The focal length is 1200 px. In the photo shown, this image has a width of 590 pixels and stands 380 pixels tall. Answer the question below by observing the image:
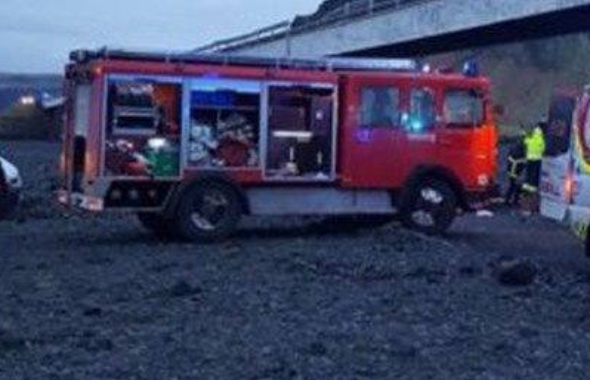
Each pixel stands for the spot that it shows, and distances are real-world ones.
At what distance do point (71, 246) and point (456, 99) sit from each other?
22.1ft

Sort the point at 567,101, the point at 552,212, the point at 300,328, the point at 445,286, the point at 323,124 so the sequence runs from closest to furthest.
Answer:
the point at 300,328 → the point at 445,286 → the point at 552,212 → the point at 323,124 → the point at 567,101

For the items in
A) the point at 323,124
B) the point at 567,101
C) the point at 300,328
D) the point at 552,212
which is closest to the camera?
the point at 300,328

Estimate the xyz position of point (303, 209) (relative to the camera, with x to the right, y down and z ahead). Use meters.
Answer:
(0.15, 0.31, 19.43)

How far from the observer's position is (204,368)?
8.73 m

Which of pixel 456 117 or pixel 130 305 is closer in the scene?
pixel 130 305

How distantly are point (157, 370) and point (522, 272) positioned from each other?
6225 mm

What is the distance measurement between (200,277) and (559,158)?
548 centimetres

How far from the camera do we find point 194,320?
11.1 meters

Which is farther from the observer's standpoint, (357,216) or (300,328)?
(357,216)

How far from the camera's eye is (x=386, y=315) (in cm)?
1148

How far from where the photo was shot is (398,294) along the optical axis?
12987mm

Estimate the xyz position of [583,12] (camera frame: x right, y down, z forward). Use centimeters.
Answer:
(875, -537, 3552)

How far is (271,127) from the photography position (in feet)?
62.7

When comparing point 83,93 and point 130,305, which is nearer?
point 130,305

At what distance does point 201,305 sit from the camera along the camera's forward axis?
12071 millimetres

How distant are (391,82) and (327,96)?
3.81 feet

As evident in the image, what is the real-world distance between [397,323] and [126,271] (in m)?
4.99

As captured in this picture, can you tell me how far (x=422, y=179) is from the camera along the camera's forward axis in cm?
1996

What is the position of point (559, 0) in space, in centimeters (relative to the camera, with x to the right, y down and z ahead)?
(788, -563, 3489)

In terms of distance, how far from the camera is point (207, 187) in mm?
18634

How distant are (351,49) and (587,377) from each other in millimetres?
45898

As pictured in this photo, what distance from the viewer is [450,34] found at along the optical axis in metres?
44.8
